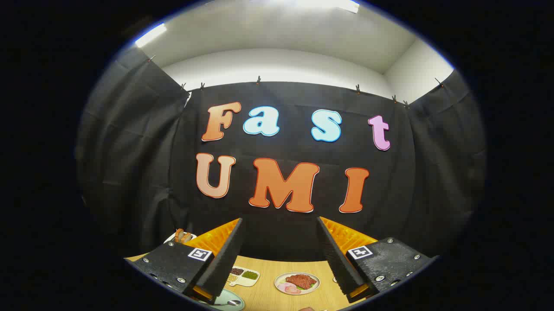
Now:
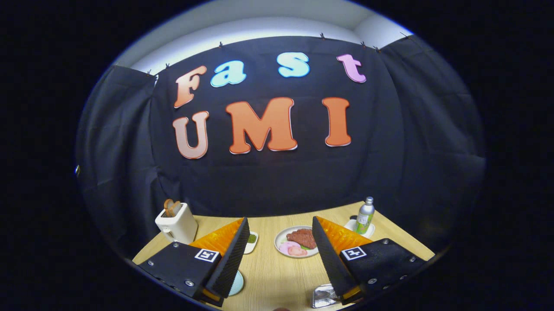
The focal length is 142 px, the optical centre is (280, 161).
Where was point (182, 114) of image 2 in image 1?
[209, 151]
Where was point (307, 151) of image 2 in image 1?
[320, 215]
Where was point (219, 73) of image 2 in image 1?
[253, 117]
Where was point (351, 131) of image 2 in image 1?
[364, 200]
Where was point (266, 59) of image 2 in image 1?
[301, 113]
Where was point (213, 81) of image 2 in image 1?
[246, 125]
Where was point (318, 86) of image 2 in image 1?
[344, 153]
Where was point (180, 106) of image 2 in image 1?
[208, 141]
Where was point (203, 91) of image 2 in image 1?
[234, 133]
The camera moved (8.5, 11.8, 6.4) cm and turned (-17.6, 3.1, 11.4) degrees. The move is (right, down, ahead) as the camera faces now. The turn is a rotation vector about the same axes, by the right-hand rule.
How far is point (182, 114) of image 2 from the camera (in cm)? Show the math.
Same point in image 1: (209, 151)
Lens distortion: too large to triangulate
Depth: about 72.4 cm
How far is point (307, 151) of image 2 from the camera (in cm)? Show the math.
Same point in image 1: (320, 215)
Lens distortion: too large to triangulate
Depth: about 72.8 cm
